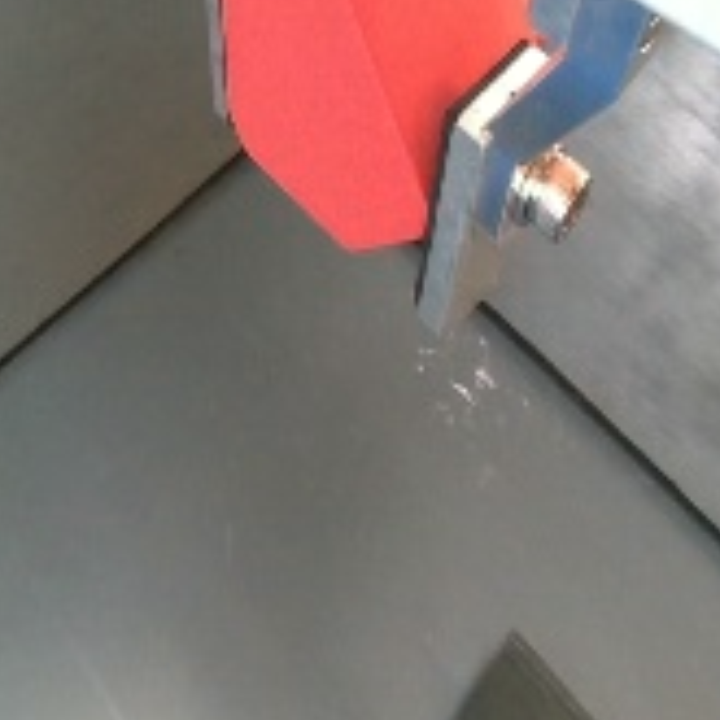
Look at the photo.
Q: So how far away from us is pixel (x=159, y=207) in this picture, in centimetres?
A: 38.5 centimetres
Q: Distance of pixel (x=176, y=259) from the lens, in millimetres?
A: 388 millimetres
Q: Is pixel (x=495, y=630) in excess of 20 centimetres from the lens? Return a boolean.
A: true
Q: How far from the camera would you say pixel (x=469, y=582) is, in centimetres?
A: 33.8 centimetres
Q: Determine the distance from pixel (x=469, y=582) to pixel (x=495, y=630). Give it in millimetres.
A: 20 millimetres
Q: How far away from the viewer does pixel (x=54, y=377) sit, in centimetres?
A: 34.6 centimetres
